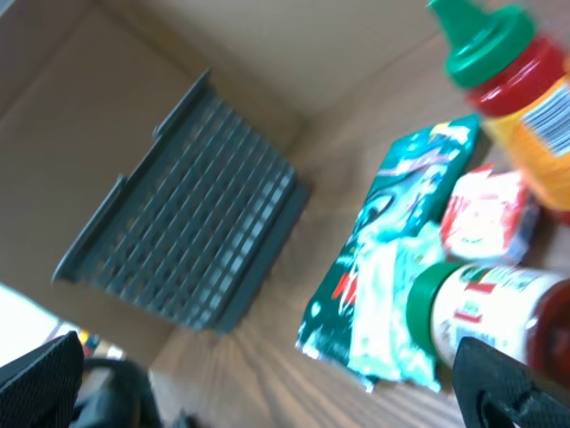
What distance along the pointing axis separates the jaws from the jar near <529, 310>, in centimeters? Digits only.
7.1

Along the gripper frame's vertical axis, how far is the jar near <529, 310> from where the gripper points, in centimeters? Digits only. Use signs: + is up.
-4.4

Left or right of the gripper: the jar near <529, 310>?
right

